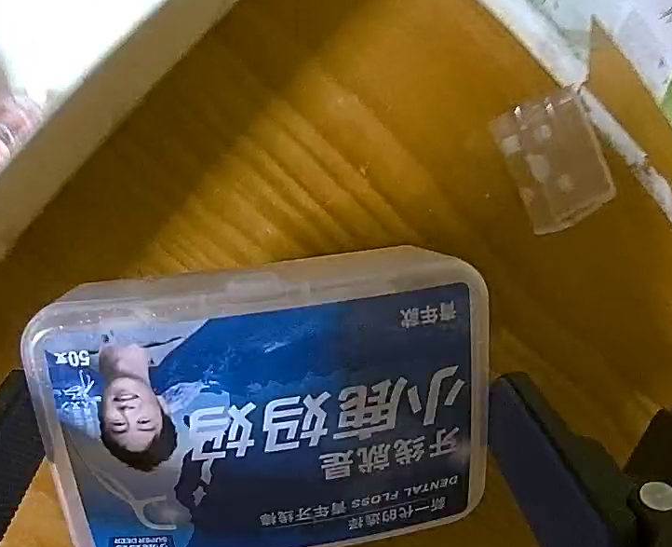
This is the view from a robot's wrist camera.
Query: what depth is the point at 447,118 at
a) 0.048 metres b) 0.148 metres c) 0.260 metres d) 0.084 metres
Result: c)
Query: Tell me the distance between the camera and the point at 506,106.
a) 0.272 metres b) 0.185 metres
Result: a)
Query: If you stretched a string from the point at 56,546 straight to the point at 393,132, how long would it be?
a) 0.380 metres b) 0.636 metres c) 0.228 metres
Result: c)
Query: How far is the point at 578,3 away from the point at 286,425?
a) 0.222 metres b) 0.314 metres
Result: b)
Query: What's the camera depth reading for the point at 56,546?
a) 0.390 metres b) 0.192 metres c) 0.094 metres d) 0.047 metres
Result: b)
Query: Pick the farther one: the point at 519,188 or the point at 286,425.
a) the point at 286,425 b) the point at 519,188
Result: b)
